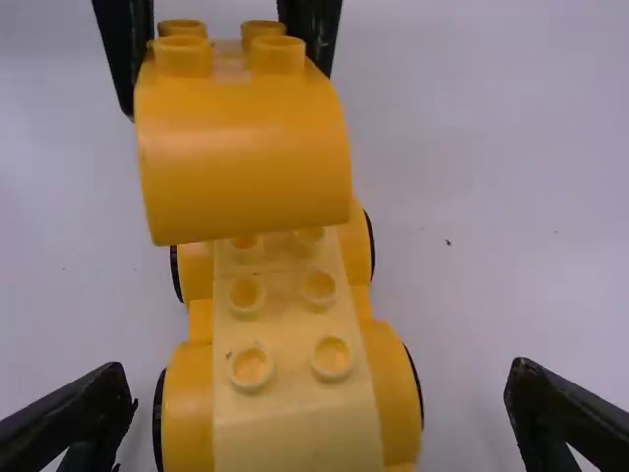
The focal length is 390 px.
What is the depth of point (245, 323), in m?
0.076
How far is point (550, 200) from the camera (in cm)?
17.2
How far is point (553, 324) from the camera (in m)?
0.133
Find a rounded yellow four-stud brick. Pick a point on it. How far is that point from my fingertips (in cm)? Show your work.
Where the fingertips would meet: at (318, 382), depth ~ 9.5 cm
Rounded yellow four-stud brick: at (241, 147), depth ~ 5.8 cm
Ahead = object depth - fingertip depth = 5.8 - 9.5 = -3.7 cm
Right of the fingertips ~ -1.2 cm
Down from the fingertips ~ -4.9 cm
Distance = sqrt(ahead**2 + right**2 + down**2) = sqrt((-3.7)**2 + (-1.2)**2 + (-4.9)**2) = 6.3 cm
